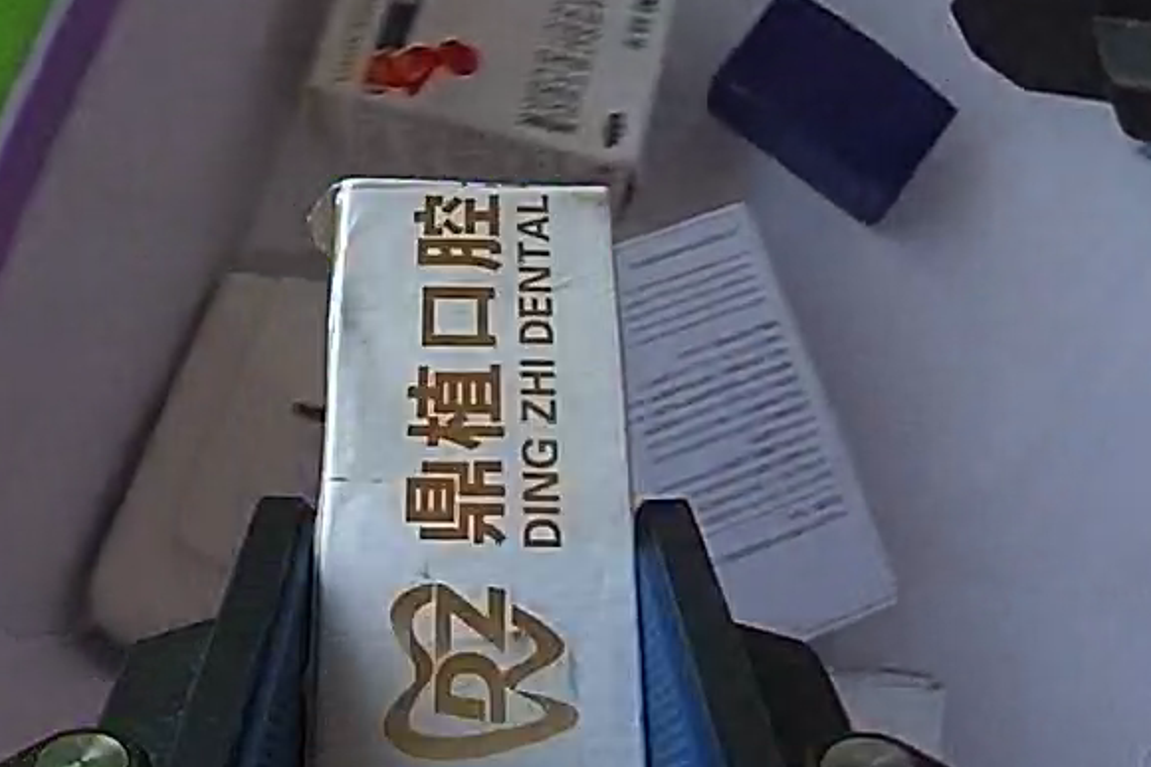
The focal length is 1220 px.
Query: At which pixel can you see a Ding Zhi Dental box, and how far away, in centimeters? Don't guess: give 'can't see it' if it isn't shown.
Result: (474,546), 11 centimeters
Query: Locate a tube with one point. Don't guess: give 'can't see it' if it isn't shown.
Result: can't see it
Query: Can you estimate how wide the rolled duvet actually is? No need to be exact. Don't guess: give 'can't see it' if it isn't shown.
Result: can't see it
